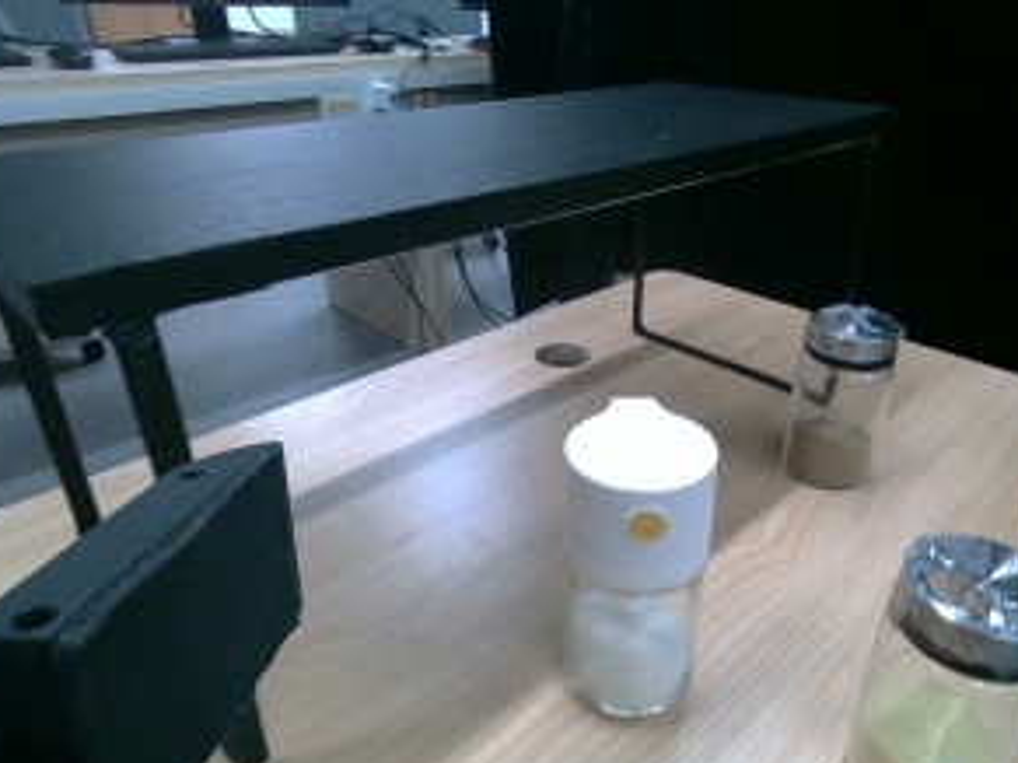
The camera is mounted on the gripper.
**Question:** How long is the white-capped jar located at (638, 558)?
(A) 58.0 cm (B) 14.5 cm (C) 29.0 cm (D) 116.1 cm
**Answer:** (B)

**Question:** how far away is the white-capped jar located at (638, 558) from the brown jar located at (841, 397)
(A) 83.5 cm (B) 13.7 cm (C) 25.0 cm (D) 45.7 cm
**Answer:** (C)

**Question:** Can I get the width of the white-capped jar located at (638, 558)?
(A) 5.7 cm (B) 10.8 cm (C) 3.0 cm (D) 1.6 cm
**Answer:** (A)

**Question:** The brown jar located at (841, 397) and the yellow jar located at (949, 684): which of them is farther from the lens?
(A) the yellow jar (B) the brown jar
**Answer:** (B)

